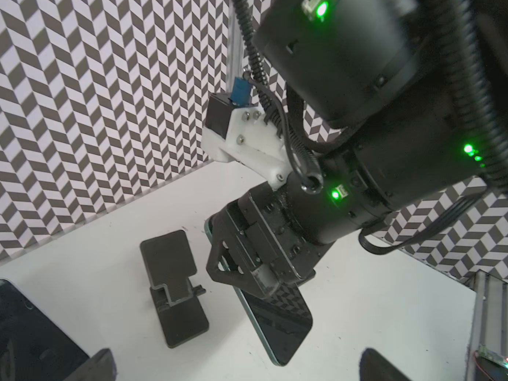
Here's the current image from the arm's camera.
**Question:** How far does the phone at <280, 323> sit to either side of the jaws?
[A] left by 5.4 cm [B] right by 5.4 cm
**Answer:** B

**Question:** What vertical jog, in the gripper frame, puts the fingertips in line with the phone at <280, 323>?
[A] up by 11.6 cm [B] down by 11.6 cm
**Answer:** B

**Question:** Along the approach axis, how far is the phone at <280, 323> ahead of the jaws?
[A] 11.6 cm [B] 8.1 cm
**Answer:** A

